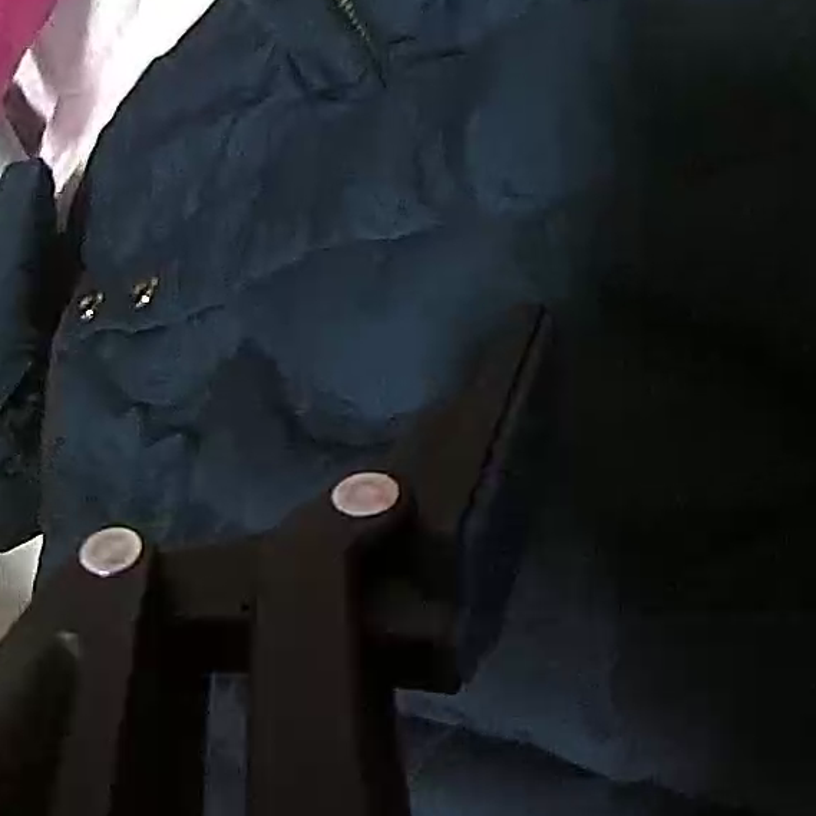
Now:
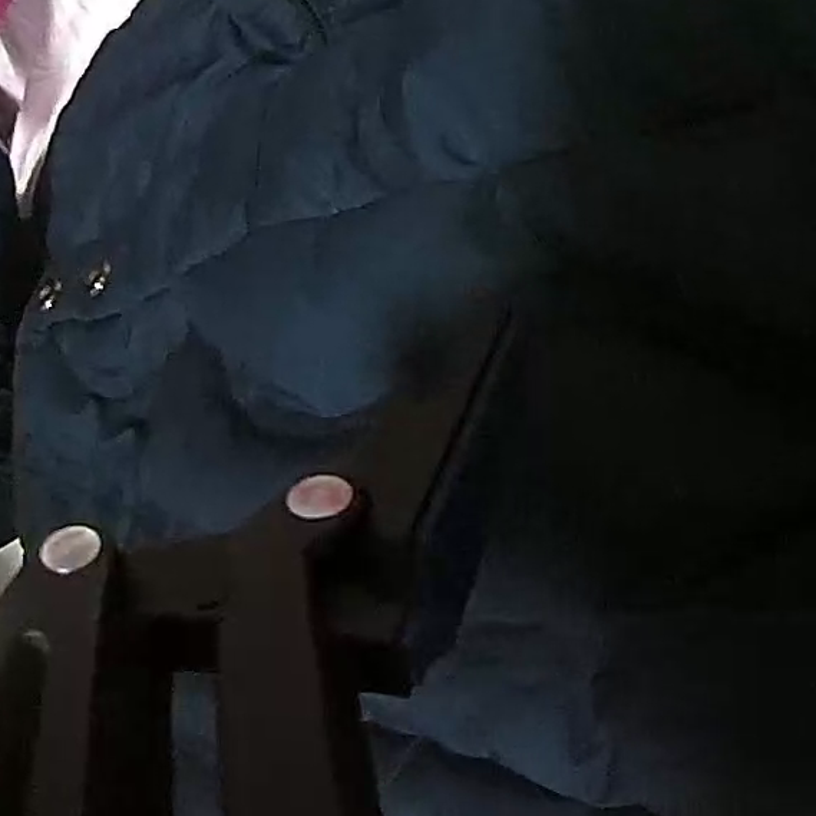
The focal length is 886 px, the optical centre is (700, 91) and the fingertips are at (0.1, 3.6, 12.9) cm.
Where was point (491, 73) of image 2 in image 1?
[542, 119]
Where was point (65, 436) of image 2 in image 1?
[103, 441]
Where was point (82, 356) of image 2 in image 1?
[125, 364]
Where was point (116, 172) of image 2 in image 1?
[162, 192]
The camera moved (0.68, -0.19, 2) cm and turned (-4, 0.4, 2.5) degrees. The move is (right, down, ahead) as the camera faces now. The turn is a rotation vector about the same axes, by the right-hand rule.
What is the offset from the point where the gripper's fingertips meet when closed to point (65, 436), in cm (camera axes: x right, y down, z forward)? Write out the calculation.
Same point in image 1: (103, 441)
Lens distortion: too large to triangulate
Depth ≈ 23.0 cm
Right of the camera ≈ -21.9 cm
Down from the camera ≈ 11.9 cm
From the fingertips = (right, down, depth) − fingertips = (-21.9, 11.9, 23.0) − (0.1, 3.6, 12.9) = (-22.0, 8.3, 10.1) cm
Between the fingers? no
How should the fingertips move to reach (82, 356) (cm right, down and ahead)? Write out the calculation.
Same point in image 1: (125, 364)
Lens distortion: too large to triangulate
Depth ≈ 23.8 cm
Right of the camera ≈ -21.1 cm
Down from the camera ≈ 9.0 cm
From the fingertips = (right, down, depth) − fingertips = (-21.1, 9.0, 23.8) − (0.1, 3.6, 12.9) = (-21.2, 5.4, 10.9) cm
Between the fingers? no
